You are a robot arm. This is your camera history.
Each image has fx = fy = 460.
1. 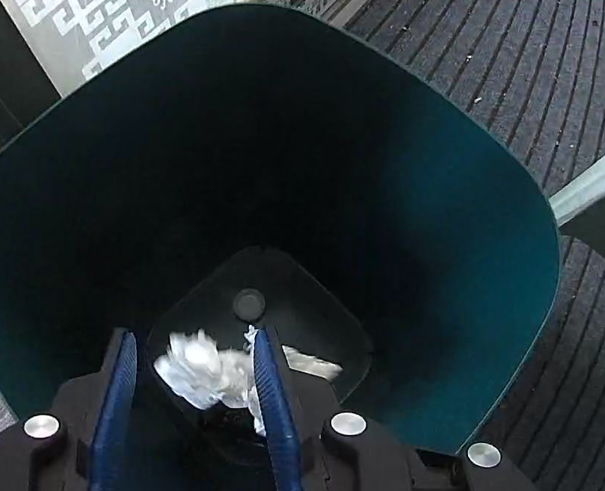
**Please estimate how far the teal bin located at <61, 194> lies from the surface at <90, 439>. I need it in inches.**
~7.2 inches

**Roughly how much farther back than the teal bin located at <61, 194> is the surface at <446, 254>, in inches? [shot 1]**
~1.5 inches

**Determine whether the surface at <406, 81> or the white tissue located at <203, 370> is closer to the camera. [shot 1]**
the white tissue located at <203, 370>

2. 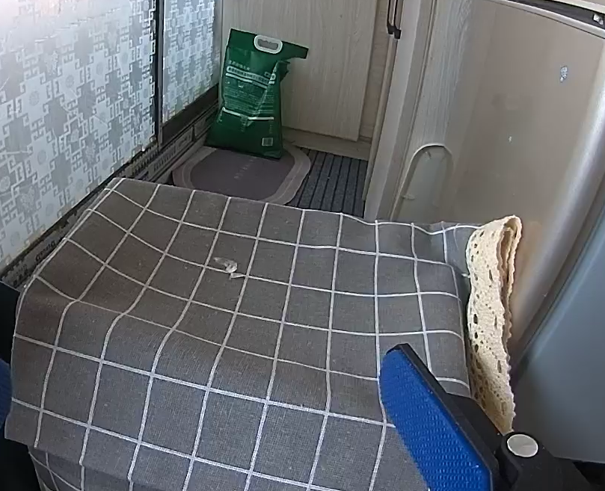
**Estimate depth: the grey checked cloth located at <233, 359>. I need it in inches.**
~10.0 inches

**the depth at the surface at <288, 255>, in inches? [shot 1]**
~17.4 inches

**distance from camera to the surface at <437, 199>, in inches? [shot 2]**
~27.5 inches

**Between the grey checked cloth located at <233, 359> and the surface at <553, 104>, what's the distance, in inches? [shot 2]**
~10.4 inches

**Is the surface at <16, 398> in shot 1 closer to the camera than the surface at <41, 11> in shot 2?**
yes

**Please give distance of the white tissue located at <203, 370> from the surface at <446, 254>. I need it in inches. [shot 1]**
~6.0 inches

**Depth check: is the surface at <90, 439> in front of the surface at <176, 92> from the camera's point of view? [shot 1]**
yes

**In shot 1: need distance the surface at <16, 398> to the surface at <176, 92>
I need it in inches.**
~6.9 inches

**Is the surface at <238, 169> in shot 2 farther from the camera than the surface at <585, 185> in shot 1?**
yes

